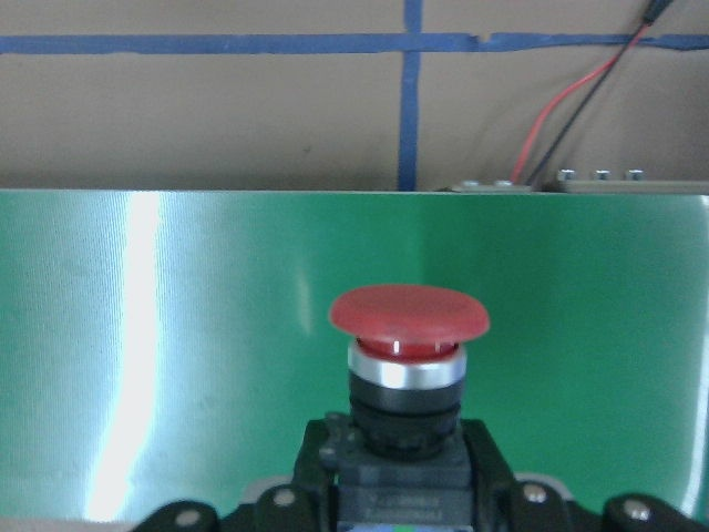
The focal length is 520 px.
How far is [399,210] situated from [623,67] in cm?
16.3

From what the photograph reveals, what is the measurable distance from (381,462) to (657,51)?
27.0 cm

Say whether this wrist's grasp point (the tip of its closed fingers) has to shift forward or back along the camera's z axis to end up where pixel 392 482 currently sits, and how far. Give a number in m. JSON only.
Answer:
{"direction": "back", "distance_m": 0.032}

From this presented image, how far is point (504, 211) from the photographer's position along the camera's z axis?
21.6 cm

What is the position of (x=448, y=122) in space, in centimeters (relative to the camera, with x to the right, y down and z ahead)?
(5.0, -7.9, 28.3)

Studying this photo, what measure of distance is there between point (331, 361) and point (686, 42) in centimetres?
25.2

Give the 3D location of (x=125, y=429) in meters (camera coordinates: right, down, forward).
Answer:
(-0.104, 0.074, 0.231)

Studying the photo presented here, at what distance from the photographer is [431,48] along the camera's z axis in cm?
27.9

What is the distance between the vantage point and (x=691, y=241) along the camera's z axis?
0.704 feet

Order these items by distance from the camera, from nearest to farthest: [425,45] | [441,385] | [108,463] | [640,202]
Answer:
[441,385] → [640,202] → [108,463] → [425,45]

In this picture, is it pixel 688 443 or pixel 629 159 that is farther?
pixel 629 159

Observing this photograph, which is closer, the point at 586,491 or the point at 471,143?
the point at 586,491

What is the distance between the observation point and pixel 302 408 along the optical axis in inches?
9.00

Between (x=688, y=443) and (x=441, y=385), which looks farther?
(x=688, y=443)

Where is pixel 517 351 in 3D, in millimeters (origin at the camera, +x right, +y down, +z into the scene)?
(70, 37, 223)

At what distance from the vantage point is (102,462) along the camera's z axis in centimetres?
23.3

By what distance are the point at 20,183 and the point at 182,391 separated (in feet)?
0.55

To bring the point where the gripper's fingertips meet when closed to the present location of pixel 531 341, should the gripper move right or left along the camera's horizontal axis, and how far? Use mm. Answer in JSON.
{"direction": "right", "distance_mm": 63}

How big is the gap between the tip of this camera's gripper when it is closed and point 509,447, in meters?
0.09

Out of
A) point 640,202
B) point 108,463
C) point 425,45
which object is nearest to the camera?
point 640,202

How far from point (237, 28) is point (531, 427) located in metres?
0.25

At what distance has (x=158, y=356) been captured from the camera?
0.749ft

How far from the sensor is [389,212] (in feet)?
0.71

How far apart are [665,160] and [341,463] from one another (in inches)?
10.01

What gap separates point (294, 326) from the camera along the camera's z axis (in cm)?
22.5

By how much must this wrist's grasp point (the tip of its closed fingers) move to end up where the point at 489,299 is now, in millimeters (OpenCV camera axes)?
(45, -43, 61)

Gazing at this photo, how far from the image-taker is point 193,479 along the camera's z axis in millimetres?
233
